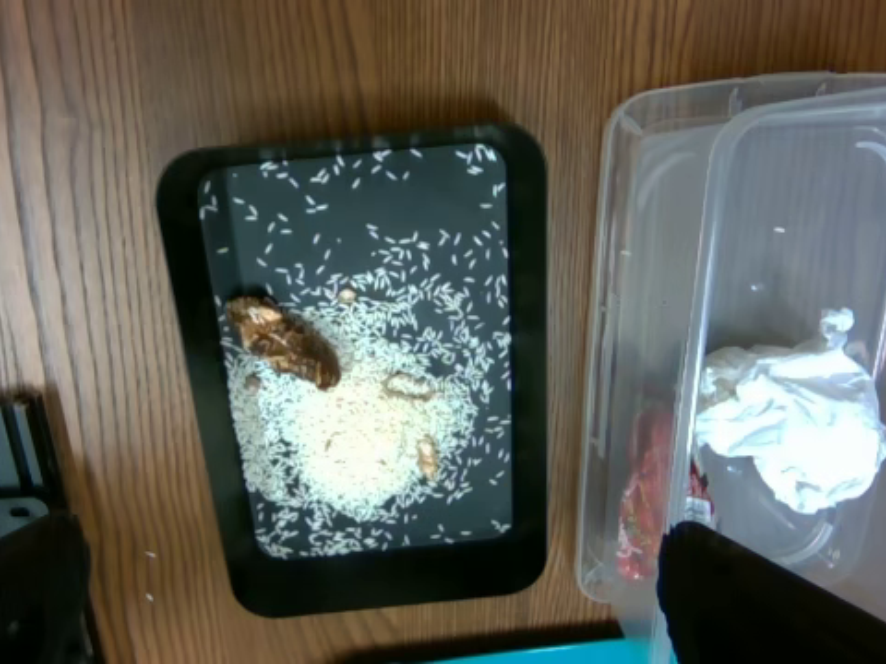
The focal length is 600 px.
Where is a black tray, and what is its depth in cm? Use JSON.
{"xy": [488, 565], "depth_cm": 39.4}
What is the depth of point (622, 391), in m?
0.349
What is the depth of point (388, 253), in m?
0.329
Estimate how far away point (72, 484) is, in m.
0.369
